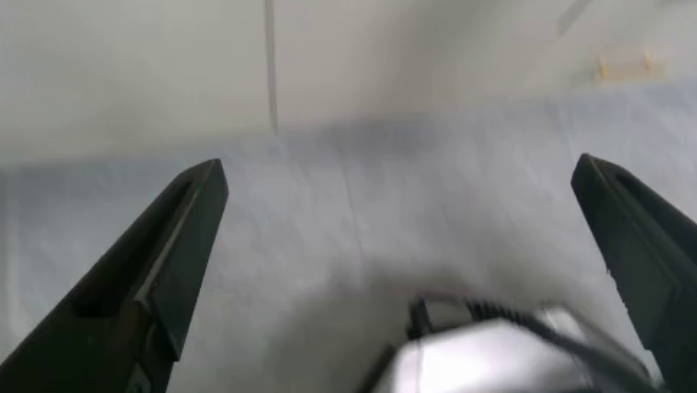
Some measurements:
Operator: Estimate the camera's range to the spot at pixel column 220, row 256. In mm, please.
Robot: 778
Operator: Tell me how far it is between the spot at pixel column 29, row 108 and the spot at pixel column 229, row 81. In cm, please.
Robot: 22
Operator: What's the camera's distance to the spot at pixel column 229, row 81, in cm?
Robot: 59
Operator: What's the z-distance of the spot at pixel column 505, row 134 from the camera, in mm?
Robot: 918
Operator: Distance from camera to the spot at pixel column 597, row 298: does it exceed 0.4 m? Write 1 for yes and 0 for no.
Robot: 1
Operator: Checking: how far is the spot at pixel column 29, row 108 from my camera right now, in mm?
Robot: 546
